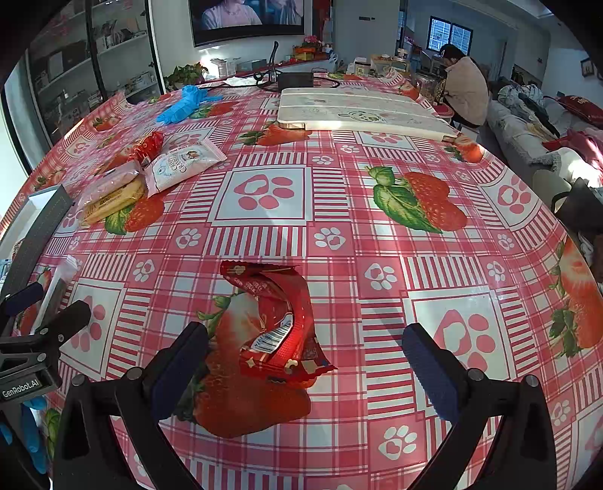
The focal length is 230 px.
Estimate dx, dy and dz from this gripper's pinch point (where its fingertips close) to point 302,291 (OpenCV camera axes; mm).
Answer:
(-2, -22, -28)

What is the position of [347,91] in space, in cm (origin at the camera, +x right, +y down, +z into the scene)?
(7.6, -29.0, 32.6)

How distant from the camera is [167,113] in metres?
0.30

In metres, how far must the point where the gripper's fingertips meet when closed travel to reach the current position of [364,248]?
0.06

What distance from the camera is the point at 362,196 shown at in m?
0.17

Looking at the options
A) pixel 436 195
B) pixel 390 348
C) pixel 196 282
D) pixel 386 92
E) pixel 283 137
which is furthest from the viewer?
pixel 386 92

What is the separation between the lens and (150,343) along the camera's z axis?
10.4cm

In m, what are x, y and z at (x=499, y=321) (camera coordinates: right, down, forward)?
(0.126, 0.041, 0.107)

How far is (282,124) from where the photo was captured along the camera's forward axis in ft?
0.78

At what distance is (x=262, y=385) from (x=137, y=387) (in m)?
0.06

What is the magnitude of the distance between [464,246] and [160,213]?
0.24m

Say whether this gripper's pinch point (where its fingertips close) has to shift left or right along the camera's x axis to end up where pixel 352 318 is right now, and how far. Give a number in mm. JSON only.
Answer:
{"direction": "right", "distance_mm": 24}

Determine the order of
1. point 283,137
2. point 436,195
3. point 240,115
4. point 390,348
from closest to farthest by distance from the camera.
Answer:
point 390,348, point 436,195, point 283,137, point 240,115

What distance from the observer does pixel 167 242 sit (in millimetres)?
145

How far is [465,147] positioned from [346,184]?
21.4 centimetres

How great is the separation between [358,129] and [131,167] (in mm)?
251

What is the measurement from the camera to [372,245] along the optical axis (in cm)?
14.3

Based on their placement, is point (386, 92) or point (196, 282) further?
point (386, 92)

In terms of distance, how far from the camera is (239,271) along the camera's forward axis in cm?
10.0

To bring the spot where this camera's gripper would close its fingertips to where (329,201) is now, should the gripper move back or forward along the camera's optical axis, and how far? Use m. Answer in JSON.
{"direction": "forward", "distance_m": 0.036}

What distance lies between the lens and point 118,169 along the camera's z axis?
16.7 cm

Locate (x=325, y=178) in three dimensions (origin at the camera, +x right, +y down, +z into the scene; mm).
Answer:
(17, -64, 181)

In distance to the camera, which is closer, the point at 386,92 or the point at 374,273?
the point at 374,273

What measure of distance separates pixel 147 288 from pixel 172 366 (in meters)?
0.08

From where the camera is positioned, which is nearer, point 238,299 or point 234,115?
point 238,299

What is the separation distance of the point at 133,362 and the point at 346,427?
0.389 feet

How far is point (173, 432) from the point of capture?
78mm
